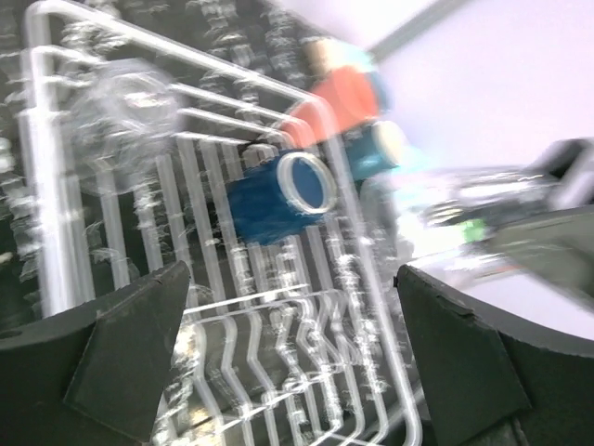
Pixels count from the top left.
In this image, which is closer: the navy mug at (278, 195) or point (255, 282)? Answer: the navy mug at (278, 195)
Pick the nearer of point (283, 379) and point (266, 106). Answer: point (283, 379)
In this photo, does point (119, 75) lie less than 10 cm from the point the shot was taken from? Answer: no
